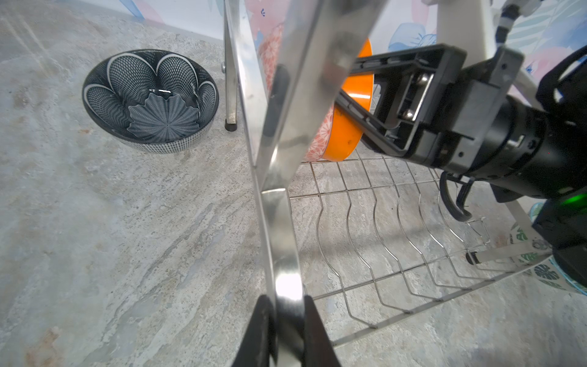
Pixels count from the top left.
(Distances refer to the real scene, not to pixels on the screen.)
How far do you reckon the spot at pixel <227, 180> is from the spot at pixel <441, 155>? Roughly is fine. 21 cm
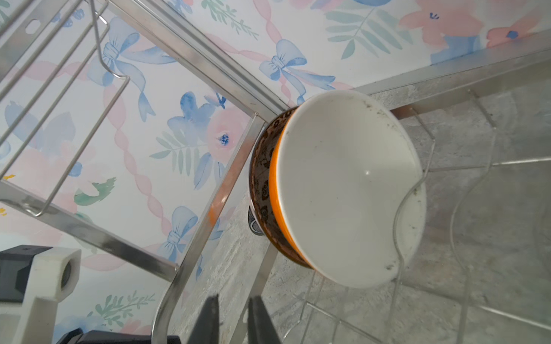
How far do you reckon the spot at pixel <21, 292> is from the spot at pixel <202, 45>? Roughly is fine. 53 cm
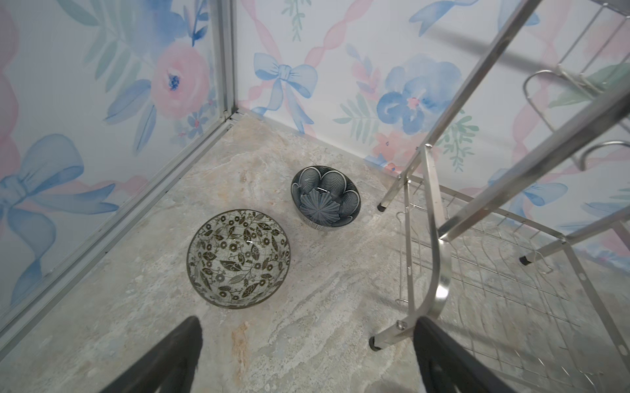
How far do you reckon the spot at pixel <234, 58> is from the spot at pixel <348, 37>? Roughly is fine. 25 cm
